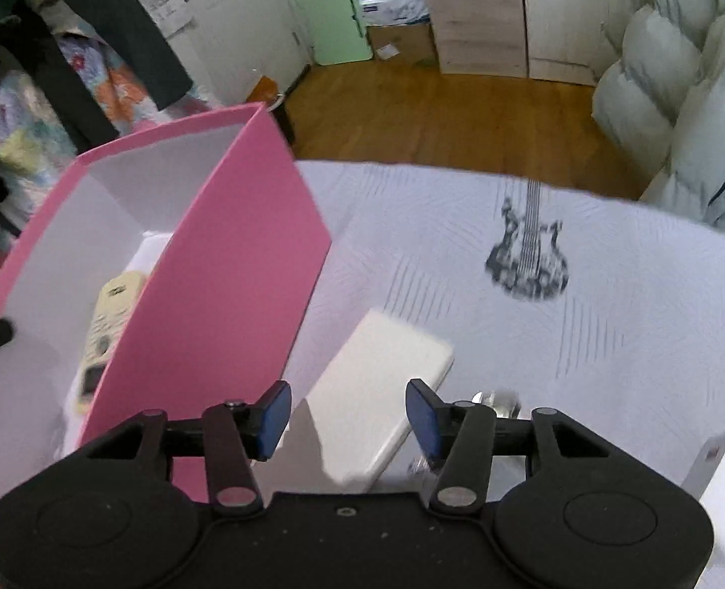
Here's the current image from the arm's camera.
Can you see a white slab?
yes
